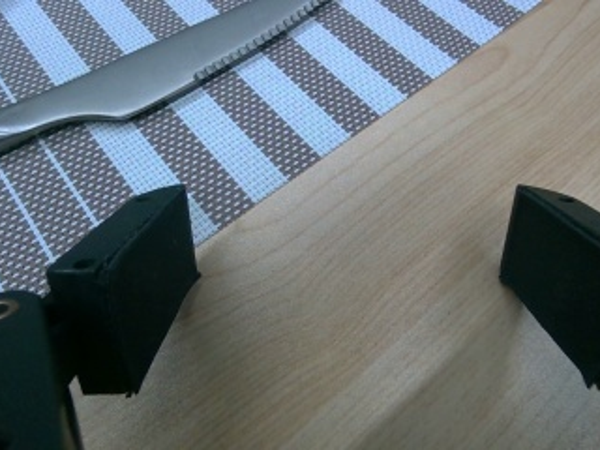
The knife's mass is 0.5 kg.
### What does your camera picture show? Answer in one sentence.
It shows a silver knife on a striped placemat on a light wooden surface, with my open black gripper fingers in the foreground.

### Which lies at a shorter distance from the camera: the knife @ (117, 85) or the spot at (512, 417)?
spot at (512, 417)

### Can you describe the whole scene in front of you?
I see a light wooden surface with a woven striped placemat in brown and pale bluish white lying across the upper left. A metal knife with a serrated edge rests on the placemat. My two black gripper fingers are visible at the left and right, with nothing held between them.

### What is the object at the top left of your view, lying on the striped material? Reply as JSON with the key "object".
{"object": "knife"}

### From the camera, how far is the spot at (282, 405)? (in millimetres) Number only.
90

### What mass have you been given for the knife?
0.5 kg

